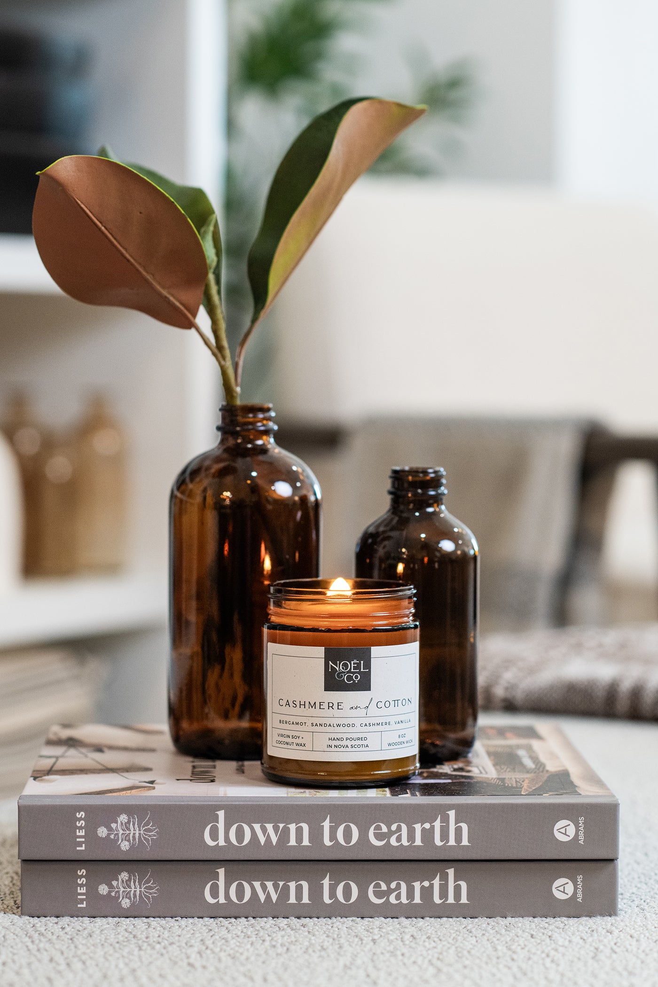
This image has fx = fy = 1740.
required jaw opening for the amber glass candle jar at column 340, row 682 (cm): 6.7
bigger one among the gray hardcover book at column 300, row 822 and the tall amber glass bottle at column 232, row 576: gray hardcover book
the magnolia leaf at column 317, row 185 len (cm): 13.2
